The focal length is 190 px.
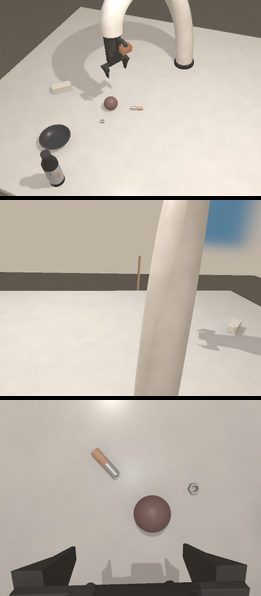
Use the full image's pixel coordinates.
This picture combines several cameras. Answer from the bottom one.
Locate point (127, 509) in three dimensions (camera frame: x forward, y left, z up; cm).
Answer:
(31.1, 0.6, -1.9)

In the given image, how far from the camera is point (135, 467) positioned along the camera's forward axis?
0.299 meters

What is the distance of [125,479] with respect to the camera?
0.990 feet

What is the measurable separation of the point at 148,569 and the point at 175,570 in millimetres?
50

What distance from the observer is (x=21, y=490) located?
0.299 meters

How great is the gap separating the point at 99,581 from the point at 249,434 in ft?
1.155

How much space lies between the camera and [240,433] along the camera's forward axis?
0.294 m

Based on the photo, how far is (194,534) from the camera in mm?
324

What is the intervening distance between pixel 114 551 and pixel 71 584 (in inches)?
3.89

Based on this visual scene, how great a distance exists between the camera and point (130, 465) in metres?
0.298

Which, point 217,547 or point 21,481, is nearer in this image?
point 21,481

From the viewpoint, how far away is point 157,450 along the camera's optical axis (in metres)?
0.295

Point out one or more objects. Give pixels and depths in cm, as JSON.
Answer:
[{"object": "nut", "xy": [197, 489], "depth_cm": 30.4}, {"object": "ball", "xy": [152, 514], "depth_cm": 25.6}, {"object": "battery", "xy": [105, 463], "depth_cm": 28.2}]

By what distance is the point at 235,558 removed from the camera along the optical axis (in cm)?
33.5

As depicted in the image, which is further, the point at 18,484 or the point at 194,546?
the point at 194,546

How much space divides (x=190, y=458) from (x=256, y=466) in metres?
0.110

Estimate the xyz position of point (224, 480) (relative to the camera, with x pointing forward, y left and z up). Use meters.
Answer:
(0.308, -0.155, 0.029)
